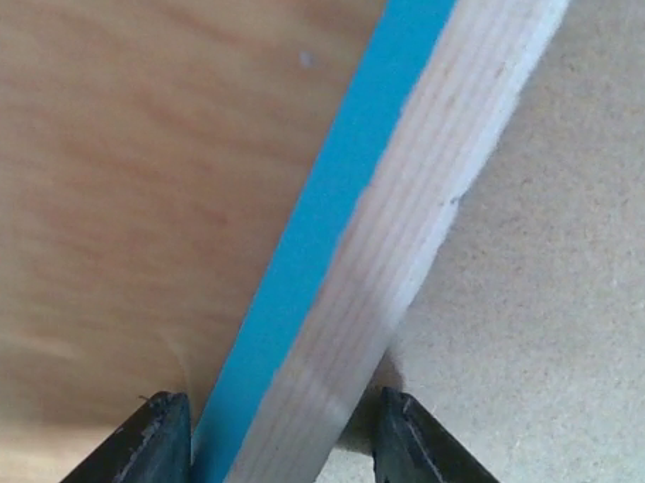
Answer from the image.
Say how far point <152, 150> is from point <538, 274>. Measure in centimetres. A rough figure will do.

Just about 7 cm.

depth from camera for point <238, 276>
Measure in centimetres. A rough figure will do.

It's about 9 cm away.

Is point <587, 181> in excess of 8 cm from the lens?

Yes

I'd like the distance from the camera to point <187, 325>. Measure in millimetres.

Depth: 92 mm.

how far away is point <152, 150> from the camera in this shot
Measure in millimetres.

About 79 mm from the camera.

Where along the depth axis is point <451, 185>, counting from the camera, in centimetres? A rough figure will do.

Estimated at 9 cm.

